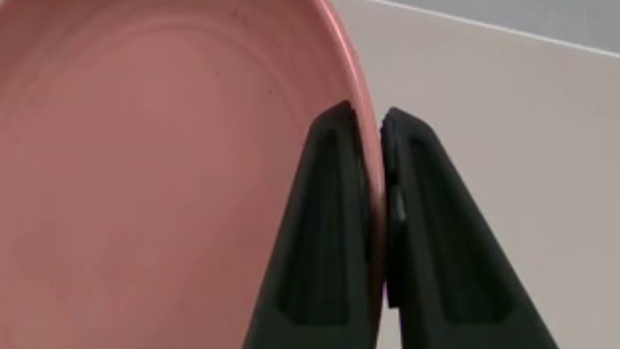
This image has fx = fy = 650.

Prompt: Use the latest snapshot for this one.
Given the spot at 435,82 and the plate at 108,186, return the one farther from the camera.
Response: The spot at 435,82 is the farther one.

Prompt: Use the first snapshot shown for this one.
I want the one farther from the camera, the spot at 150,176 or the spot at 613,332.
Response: The spot at 613,332 is further away.

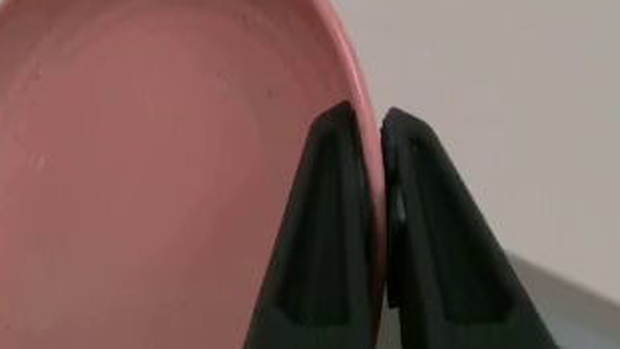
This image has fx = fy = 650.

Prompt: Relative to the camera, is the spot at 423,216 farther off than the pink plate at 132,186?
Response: no

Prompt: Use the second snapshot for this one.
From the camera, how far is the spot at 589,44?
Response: Looks like 34.1 cm.

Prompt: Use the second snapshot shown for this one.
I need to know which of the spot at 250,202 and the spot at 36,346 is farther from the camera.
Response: Farther: the spot at 36,346

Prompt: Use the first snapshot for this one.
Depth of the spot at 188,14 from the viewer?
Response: That's 16.2 cm.

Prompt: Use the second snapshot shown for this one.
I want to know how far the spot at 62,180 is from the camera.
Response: Roughly 18.0 cm.

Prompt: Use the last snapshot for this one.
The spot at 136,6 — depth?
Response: 16.8 cm or so.

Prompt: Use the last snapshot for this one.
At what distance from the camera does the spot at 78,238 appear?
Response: Its depth is about 17.5 cm.

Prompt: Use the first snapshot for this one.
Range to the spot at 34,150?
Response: Estimated at 18.8 cm.

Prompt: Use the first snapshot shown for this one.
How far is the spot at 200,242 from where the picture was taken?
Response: The spot at 200,242 sits about 15.4 cm away.

